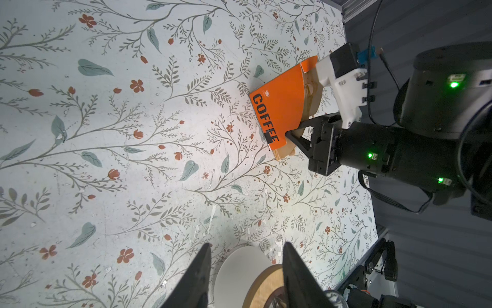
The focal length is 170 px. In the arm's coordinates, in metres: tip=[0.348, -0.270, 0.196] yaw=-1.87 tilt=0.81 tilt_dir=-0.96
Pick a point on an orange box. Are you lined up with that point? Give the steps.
Orange box: at (279, 106)
Where the gripper would land if lowered straight down: (175, 209)
Gap right in the image ≈ 0.143 m
Gap up in the image ≈ 0.149 m
Image right, in the arm's axes = (cos(yaw), sin(yaw)) = (cos(-1.87), sin(-1.87)) = (-0.295, -0.956)
Image up, in the arm's axes = (-sin(yaw), cos(yaw)) = (0.956, -0.295)
Move = gap right · image right + gap up · image up = 0.143 · (-0.295, -0.956) + 0.149 · (0.956, -0.295) = (0.100, -0.181) m
Goal = tip + move = (0.348, -0.270) + (0.100, -0.181) = (0.448, -0.451) m
Length of the move = √(0.100² + (-0.181)²) = 0.207 m
Lined up (within 0.02 m)? 0.207 ≥ 0.02, so no
